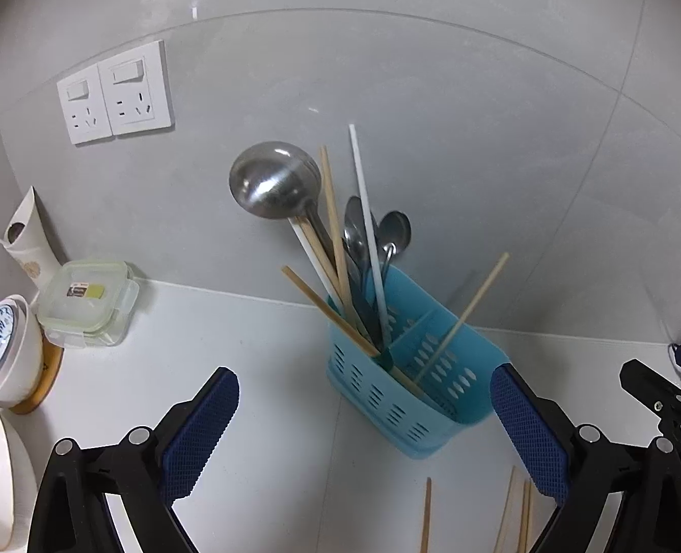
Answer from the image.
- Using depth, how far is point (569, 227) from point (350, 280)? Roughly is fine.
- Roughly 23 centimetres in a straight line.
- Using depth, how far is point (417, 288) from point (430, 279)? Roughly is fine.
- Roughly 8 centimetres in a straight line.
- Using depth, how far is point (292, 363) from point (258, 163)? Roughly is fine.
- Roughly 24 centimetres in a straight line.
